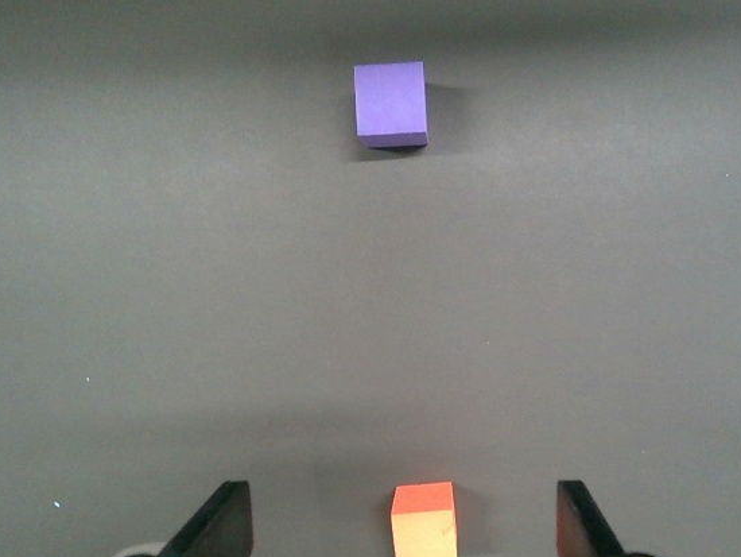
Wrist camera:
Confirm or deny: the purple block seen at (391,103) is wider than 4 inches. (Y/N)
N.

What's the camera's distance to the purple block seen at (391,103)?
18.2 inches.

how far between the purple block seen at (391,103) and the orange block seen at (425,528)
15.8 inches.

